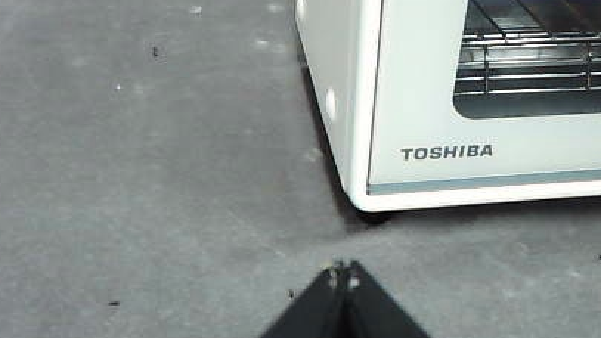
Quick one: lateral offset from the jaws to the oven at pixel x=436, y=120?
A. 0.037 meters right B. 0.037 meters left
A
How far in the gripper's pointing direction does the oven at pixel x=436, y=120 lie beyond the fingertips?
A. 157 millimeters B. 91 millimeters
A
